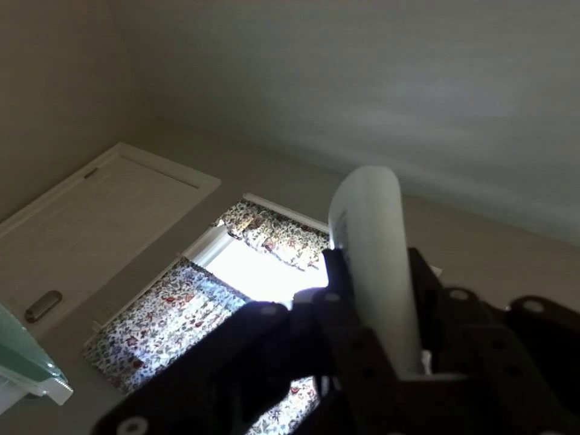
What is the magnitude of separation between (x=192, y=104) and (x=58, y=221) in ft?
3.734

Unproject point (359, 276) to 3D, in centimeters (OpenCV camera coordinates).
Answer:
(2.3, 1.9, 14.5)

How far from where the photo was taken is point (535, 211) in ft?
6.291

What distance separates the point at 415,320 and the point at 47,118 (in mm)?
3124

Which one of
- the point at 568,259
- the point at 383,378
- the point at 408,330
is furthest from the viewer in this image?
the point at 568,259

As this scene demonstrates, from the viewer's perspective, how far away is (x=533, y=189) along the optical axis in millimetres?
1857

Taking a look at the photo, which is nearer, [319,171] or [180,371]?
[180,371]

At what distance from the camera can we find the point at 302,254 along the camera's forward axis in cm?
215.2

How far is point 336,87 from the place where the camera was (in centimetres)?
217.2

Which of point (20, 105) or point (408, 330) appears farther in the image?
point (20, 105)

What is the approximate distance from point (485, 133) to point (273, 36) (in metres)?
1.120

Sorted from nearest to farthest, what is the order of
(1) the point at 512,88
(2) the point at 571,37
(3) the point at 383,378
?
(3) the point at 383,378, (2) the point at 571,37, (1) the point at 512,88

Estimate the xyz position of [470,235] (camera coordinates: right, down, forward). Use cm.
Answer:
(84.2, 8.6, 205.5)

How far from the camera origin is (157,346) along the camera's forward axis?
183.7 cm

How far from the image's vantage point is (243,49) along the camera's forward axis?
241.1cm

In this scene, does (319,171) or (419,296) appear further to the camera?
(319,171)

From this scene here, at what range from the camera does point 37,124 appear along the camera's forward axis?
8.937 feet

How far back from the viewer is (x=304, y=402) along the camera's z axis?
155.6cm

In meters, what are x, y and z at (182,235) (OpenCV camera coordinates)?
(-0.581, 0.097, 2.394)

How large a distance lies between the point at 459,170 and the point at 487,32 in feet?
2.066

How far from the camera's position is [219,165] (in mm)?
2852

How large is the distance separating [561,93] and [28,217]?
284.0 centimetres

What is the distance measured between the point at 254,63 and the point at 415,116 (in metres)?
0.955
